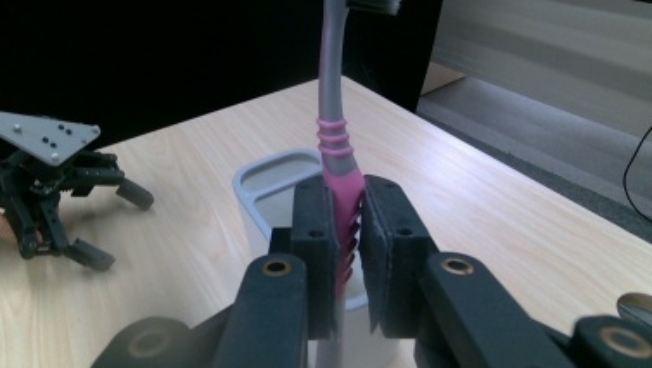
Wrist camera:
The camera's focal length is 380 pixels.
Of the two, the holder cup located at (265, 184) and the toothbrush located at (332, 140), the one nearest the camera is the toothbrush.
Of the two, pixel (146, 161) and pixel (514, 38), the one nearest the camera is pixel (146, 161).
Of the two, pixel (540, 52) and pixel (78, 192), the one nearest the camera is pixel (78, 192).
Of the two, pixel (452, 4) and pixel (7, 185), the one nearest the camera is pixel (7, 185).
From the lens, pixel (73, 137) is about 31.8 centimeters away.
